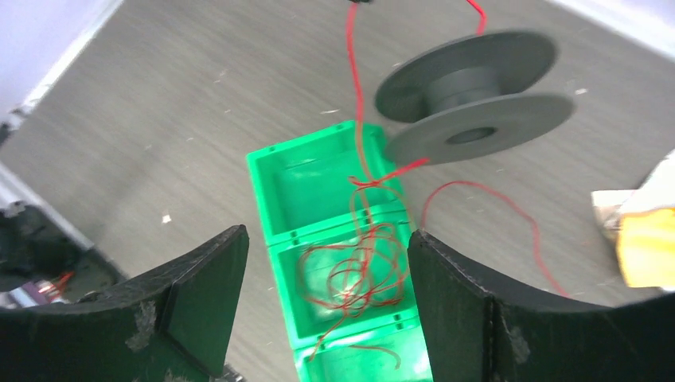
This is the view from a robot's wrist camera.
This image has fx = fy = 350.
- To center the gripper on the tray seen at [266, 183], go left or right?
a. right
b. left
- b
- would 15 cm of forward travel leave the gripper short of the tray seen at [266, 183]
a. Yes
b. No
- a
